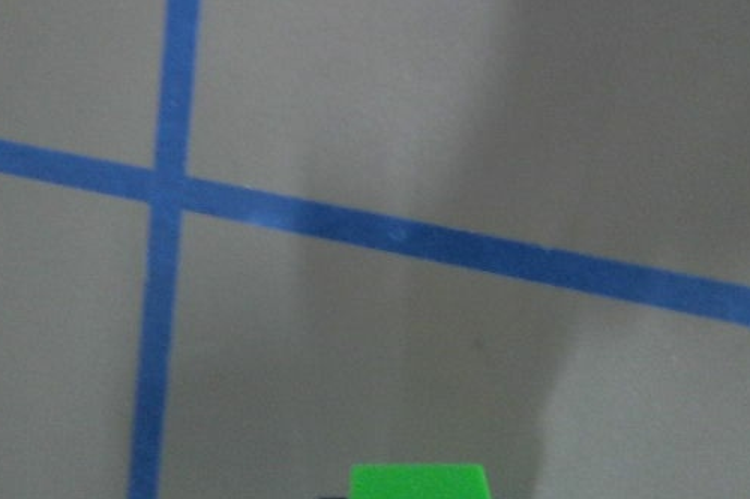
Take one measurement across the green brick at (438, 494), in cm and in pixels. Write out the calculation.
Real size ≈ 3.0 cm
Opposite edges: (348, 494), (489, 494)
Apparent size = 489 − 348 = 141 px
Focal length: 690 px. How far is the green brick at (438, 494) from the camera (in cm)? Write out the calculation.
Distance from the camera = focal length × real size / apparent size = 690 × 3.0 / 141 = 14.7 cm
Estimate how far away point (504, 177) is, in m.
0.182
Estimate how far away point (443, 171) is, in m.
0.185
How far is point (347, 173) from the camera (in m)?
0.189
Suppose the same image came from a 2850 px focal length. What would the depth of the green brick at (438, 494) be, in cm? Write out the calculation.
Distance from the camera = focal length × real size / apparent size = 2850 × 3.0 / 141 = 60.6 cm
